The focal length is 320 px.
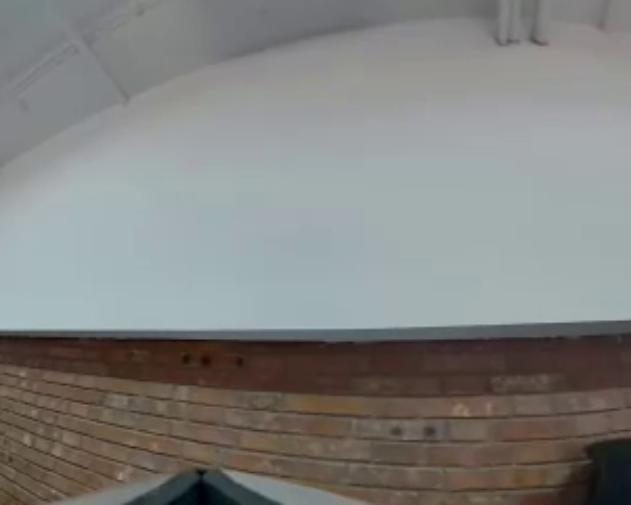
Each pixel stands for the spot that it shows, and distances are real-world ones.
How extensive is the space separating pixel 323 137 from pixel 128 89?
1588mm

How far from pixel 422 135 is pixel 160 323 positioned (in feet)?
3.562

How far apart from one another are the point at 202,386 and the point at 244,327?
0.264m

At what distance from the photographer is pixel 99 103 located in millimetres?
1921

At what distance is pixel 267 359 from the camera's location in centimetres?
91.2

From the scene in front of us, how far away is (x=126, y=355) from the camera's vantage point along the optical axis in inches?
38.32

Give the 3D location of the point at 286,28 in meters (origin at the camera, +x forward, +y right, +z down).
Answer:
(1.737, -0.084, -1.293)

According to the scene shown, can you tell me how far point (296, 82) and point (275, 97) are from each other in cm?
13.8

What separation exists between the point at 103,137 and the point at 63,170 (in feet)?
1.145

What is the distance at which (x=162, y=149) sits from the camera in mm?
1431

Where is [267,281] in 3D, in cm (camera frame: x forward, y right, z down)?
(90.2, -13.3, 8.1)

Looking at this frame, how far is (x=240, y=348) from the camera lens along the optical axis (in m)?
0.942

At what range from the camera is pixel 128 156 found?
4.884 ft

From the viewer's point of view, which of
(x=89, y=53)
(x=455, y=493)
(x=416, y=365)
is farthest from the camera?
(x=89, y=53)

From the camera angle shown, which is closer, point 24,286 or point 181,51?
point 24,286

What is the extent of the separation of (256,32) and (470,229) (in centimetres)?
163.4

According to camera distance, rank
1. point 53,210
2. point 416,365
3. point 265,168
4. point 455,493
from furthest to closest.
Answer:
point 53,210
point 265,168
point 416,365
point 455,493

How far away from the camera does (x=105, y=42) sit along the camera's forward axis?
1609mm

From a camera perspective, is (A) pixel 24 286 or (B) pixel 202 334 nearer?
(B) pixel 202 334

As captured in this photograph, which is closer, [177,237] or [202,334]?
[202,334]

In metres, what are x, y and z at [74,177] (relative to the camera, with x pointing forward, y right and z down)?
(1.544, -1.383, -0.529)

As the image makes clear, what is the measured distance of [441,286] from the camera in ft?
2.716

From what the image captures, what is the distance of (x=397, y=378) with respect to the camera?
840 mm
